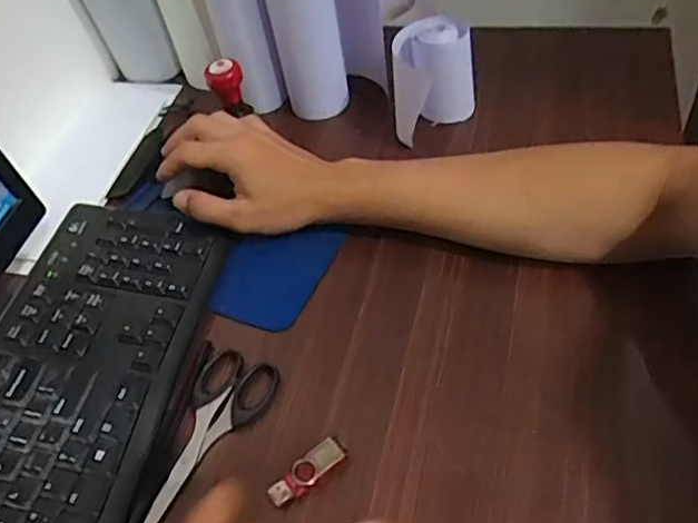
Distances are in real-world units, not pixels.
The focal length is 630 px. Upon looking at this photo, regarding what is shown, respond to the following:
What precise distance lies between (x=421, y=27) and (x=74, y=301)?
38.0 cm

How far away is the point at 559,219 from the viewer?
45.9 centimetres

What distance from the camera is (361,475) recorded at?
39.8 cm

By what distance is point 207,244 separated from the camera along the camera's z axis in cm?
52.0

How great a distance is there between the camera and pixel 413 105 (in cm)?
59.1

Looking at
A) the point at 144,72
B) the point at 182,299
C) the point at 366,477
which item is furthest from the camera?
the point at 144,72

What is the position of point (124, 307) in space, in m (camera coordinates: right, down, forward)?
(-0.172, 0.035, 0.481)

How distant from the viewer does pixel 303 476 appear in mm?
393

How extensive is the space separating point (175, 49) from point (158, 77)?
5.1 centimetres

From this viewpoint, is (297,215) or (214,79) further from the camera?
(214,79)

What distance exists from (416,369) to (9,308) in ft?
1.034

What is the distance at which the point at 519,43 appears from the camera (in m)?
0.677

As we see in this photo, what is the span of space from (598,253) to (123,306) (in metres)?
0.360

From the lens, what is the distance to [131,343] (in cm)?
46.1

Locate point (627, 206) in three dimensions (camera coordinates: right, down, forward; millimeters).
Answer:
(193, -38, 441)

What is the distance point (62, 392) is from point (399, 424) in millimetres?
232

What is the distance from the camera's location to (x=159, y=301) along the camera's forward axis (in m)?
0.484

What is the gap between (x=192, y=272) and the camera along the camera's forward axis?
50.4 centimetres

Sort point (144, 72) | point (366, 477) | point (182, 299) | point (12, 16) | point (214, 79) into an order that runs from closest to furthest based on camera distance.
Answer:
point (366, 477) < point (182, 299) < point (214, 79) < point (12, 16) < point (144, 72)

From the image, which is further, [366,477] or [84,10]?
[84,10]

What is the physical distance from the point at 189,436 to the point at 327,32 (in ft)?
1.271

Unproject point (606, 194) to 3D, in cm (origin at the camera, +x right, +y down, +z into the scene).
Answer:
(17.9, -4.7, 44.3)

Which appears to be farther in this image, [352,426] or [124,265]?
[124,265]
